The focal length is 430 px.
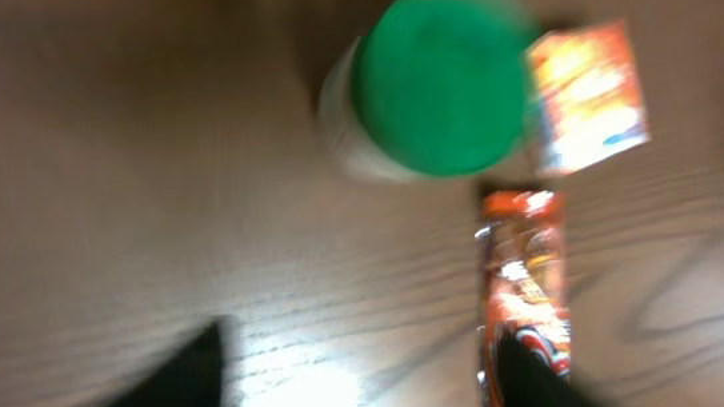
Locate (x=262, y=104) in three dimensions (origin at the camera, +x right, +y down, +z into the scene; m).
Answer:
(-0.046, -0.046, 0.200)

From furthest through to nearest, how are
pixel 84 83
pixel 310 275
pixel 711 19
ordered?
1. pixel 711 19
2. pixel 310 275
3. pixel 84 83

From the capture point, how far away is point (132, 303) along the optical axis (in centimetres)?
19.2

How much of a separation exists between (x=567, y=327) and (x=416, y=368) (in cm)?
10.3

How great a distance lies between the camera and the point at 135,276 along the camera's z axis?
0.627ft

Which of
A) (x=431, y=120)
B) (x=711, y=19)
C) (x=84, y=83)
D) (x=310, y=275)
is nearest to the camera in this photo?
(x=431, y=120)

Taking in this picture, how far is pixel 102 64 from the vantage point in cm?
17.9

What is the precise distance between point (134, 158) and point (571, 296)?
0.830 ft

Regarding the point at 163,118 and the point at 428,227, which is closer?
the point at 163,118

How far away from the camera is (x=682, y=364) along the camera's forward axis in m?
0.300

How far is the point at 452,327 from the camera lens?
0.243m

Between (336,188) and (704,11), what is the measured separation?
277mm

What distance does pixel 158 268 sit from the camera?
0.194m

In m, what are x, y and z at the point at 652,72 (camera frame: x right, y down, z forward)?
(0.186, -0.084, 0.269)

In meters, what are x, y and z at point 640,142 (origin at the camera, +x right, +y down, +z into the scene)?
(0.179, -0.039, 0.272)

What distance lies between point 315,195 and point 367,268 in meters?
0.047

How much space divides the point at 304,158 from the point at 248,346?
0.307ft

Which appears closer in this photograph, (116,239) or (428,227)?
(116,239)

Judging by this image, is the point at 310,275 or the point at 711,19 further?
the point at 711,19

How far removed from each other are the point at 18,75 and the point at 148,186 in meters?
0.064

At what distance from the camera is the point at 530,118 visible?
147 millimetres

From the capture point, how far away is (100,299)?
188mm

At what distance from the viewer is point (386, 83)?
132 mm
